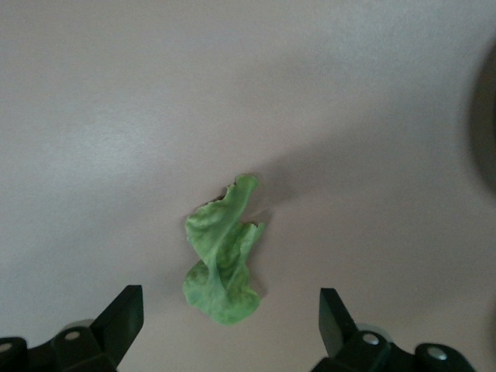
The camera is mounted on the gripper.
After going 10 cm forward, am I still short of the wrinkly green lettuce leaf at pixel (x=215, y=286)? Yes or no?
no
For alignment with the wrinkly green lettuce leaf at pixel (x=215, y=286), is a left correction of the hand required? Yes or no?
yes
